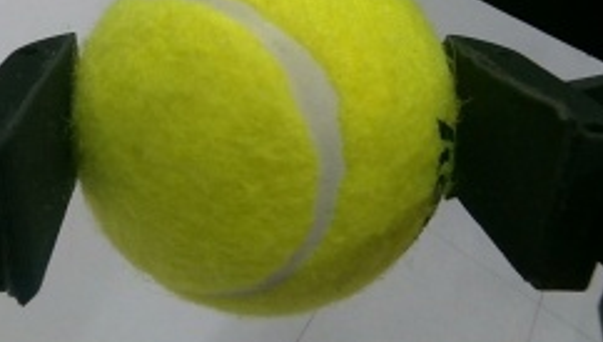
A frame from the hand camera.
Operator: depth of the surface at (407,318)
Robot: 11.0 inches.
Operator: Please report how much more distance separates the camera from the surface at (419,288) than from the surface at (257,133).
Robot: 8.4 inches.
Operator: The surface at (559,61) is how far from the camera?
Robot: 17.6 inches.
